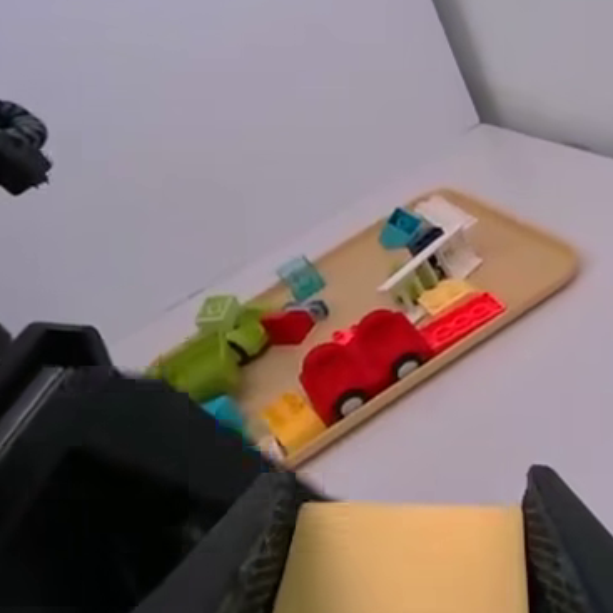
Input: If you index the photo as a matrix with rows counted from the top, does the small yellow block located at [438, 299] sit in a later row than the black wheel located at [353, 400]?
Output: no
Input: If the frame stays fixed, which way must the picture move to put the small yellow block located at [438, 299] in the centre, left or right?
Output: left
